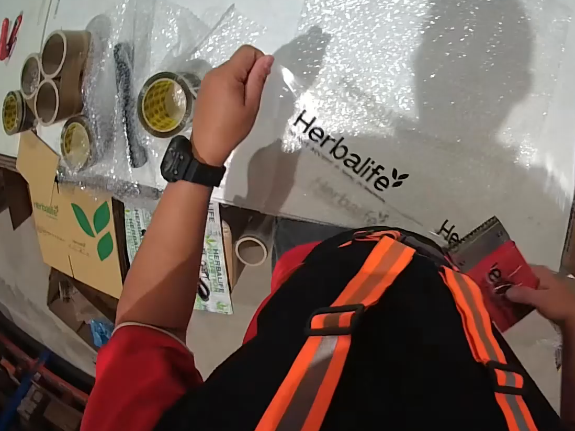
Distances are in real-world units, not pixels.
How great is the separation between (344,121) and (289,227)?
0.672 ft

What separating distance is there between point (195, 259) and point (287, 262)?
0.197m

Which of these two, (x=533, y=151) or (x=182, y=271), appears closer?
(x=182, y=271)

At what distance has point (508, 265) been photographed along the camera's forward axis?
32.0 centimetres

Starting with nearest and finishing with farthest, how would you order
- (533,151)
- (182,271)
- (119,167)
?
(182,271)
(533,151)
(119,167)

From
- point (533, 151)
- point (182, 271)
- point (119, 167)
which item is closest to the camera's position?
point (182, 271)

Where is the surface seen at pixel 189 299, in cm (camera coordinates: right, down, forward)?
(-11.8, 9.4, 35.4)

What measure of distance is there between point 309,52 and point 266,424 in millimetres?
466

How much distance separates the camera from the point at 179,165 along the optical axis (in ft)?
0.973

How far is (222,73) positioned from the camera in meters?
0.275

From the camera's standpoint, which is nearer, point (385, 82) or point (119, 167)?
point (385, 82)

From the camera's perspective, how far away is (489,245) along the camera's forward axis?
32.7 centimetres

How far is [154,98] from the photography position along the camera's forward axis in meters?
0.469

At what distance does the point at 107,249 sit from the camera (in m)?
0.878

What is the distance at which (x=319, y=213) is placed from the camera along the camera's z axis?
1.760 feet

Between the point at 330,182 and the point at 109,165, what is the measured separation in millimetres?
411

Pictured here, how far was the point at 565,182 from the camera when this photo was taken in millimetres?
429

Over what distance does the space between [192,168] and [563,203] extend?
627 mm

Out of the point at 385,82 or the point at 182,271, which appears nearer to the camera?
the point at 182,271

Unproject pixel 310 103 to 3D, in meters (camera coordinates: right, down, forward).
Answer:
(0.030, -0.170, 0.470)

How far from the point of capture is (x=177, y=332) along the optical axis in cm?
35.4

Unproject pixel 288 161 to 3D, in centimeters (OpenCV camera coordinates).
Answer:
(0.1, -8.6, 51.8)

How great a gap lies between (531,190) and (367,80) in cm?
35.0
